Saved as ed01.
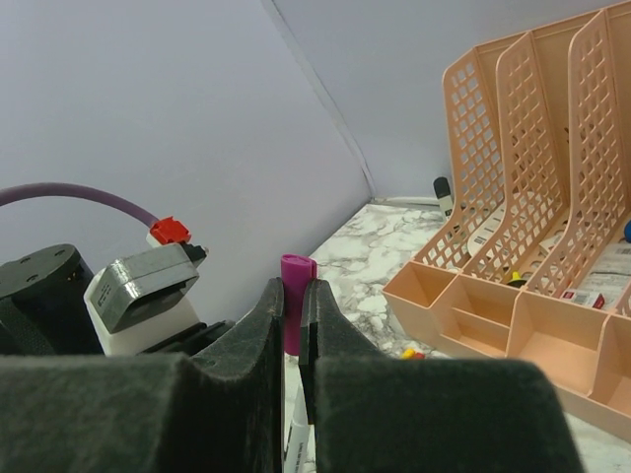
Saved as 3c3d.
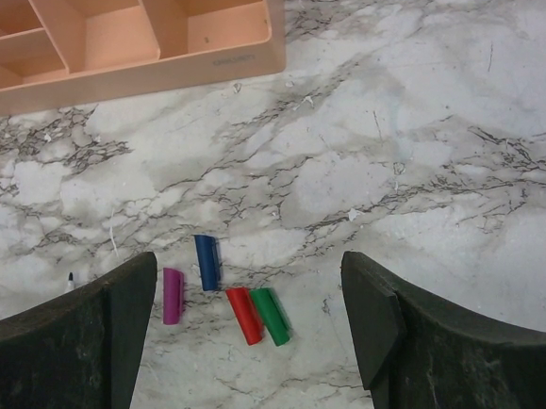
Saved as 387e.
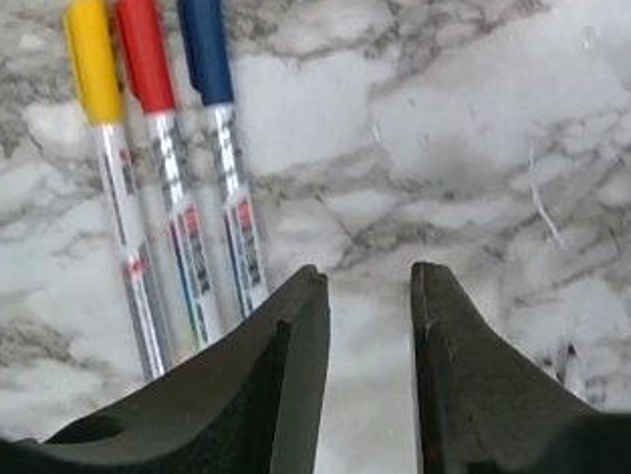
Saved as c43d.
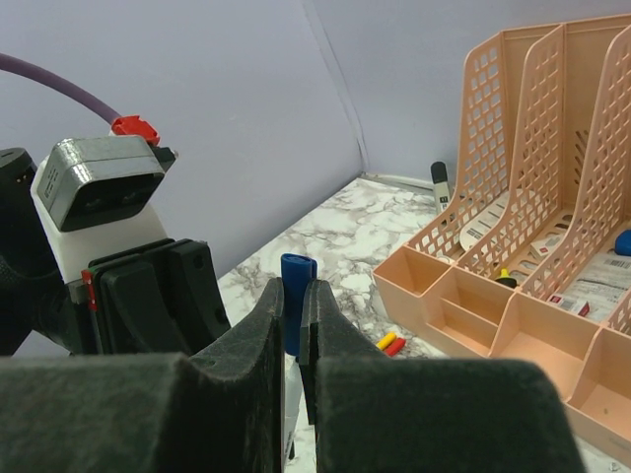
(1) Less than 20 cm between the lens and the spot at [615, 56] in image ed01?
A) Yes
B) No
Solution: B)
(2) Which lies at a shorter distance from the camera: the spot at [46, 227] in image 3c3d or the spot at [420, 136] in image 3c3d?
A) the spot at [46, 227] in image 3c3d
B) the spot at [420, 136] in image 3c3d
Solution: B)
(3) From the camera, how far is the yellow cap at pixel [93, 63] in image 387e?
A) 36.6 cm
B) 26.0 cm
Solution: B)
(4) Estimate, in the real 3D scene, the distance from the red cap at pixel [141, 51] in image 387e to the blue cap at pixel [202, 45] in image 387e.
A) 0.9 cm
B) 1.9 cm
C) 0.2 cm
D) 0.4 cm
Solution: B)
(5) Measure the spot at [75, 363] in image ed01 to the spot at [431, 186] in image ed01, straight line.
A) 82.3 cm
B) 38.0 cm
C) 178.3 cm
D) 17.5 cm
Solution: A)
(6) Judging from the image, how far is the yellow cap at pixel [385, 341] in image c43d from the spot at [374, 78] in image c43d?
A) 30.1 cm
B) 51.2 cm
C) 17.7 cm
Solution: B)
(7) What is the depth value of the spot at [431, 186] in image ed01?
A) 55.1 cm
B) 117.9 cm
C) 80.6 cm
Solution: C)
